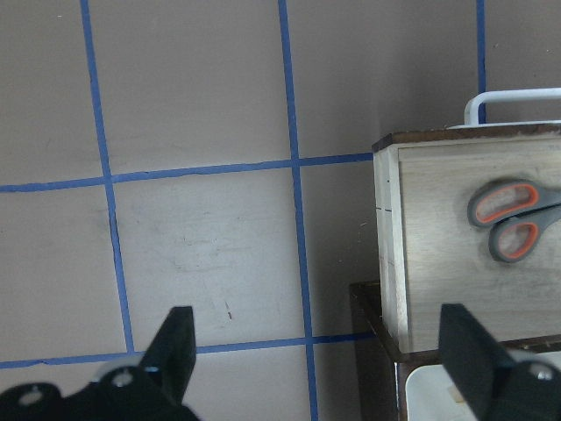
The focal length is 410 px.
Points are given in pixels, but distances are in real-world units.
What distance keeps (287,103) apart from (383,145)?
0.603 ft

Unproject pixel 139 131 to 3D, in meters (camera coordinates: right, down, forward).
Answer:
(-0.180, -0.102, 0.513)

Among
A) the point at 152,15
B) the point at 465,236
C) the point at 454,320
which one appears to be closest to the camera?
the point at 454,320

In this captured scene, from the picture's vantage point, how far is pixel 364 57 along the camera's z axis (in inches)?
19.98

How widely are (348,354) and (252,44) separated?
0.416 metres

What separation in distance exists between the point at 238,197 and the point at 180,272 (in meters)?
0.123

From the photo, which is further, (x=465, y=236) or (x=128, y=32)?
(x=128, y=32)

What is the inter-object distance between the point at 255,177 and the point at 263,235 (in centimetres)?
7.5

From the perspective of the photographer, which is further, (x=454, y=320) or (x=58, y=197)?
(x=58, y=197)

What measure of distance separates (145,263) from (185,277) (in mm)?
54

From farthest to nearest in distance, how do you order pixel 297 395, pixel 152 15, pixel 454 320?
pixel 297 395 > pixel 152 15 > pixel 454 320

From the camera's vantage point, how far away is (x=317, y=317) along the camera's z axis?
0.531 metres

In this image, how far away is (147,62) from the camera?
19.94 inches

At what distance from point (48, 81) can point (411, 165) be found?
45.0 cm

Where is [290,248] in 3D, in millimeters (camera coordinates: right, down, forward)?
(10, 47, 525)

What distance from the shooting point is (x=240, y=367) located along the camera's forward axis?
53.4 cm

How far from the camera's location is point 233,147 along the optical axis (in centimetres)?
51.5

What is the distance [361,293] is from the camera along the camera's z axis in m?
0.507

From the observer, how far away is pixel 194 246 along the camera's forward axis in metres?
0.524

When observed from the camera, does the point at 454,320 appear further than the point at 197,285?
No

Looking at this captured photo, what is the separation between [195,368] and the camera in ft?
1.751

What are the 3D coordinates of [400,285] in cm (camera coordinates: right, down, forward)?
(11.0, 6.9, 38.1)

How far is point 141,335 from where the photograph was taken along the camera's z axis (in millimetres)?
531
